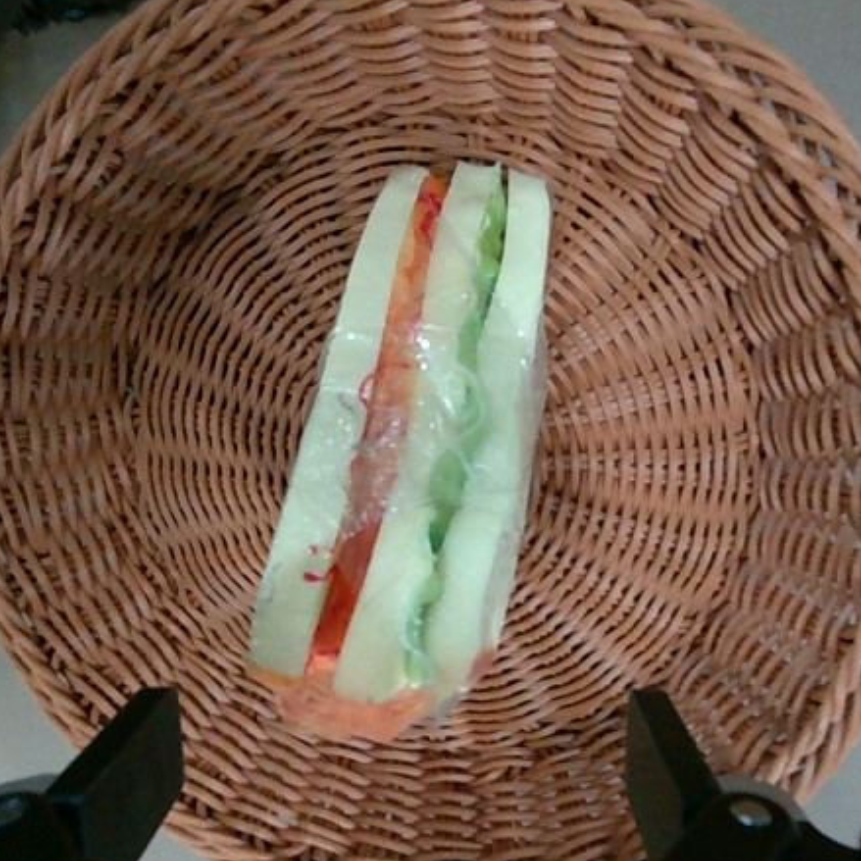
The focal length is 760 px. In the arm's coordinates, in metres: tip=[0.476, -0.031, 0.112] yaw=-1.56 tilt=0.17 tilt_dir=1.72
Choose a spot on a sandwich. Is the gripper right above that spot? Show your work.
Sandwich: pixel (416, 471)
Where the gripper would land: (409, 703)
Gap right in the picture ≈ 0.000 m
Gap up in the picture ≈ 0.048 m
Picture right, in the arm's axes = (cos(yaw), sin(yaw)) = (cos(-1.56), sin(-1.56)) = (0.011, -1.000)
Picture up, in the arm's axes = (-sin(yaw), cos(yaw)) = (1.000, 0.011)
Move = gap right · picture right + gap up · picture up = 0.000 · (0.011, -1.000) + 0.048 · (1.000, 0.011) = (0.048, 0.001) m
New position = tip + move = (0.476, -0.031) + (0.048, 0.001) = (0.524, -0.030) m
Length of the move = √(0.048² + 0.001²) = 0.048 m
Lined up (within 0.02 m)? 0.048 ≥ 0.02, so no
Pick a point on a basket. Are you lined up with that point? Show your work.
Basket: pixel (854, 371)
Where the gripper would land: (409, 703)
Gap right in the picture ≈ 0.105 m
Gap up in the picture ≈ 0.067 m
Picture right, in the arm's axes = (cos(yaw), sin(yaw)) = (cos(-1.56), sin(-1.56)) = (0.011, -1.000)
Picture up, in the arm's axes = (-sin(yaw), cos(yaw)) = (1.000, 0.011)
Move = gap right · picture right + gap up · picture up = 0.105 · (0.011, -1.000) + 0.067 · (1.000, 0.011) = (0.068, -0.104) m
New position = tip + move = (0.476, -0.031) + (0.068, -0.104) = (0.544, -0.135) m
Length of the move = √(0.068² + (-0.104)²) = 0.124 m
Lined up (within 0.02 m)? 0.124 ≥ 0.02, so no
